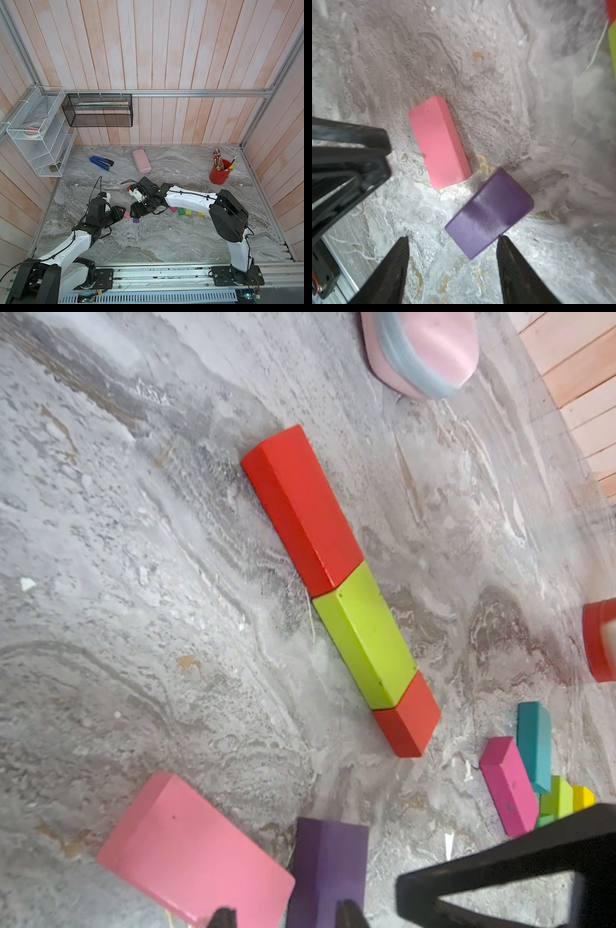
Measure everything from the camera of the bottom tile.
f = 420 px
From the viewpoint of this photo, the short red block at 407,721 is 19.8 cm away.
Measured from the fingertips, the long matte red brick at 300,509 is 13.7 cm away.
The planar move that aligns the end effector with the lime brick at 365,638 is 3.5 cm right and 2.1 cm up.
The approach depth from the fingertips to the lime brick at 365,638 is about 11.1 cm.
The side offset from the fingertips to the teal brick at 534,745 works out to 18.2 cm right.
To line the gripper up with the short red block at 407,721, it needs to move 5.8 cm right.
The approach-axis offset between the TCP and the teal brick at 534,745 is 19.1 cm.
